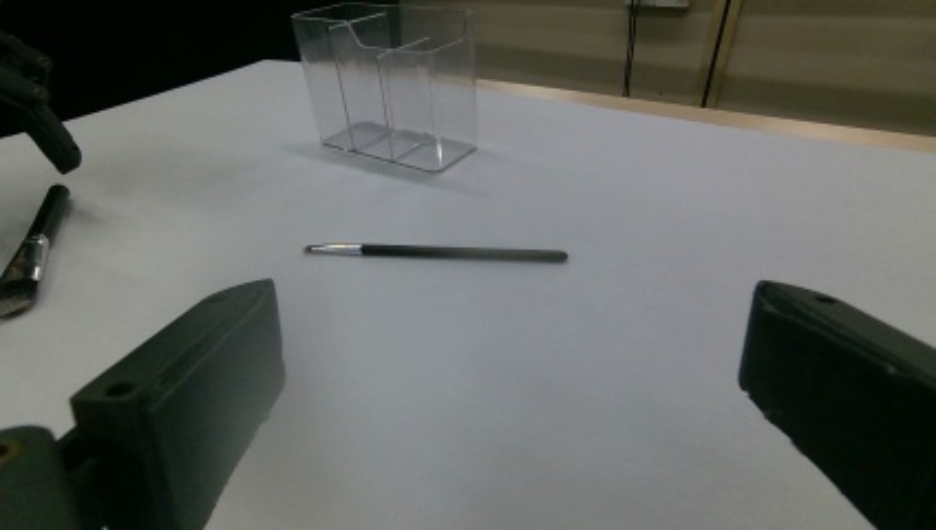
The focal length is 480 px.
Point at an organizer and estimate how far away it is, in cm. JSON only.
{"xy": [387, 89], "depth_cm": 33.0}
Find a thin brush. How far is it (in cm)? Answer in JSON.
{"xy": [435, 255], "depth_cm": 27.0}
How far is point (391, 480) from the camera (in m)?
0.166
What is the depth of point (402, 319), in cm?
23.2
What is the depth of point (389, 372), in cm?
20.5
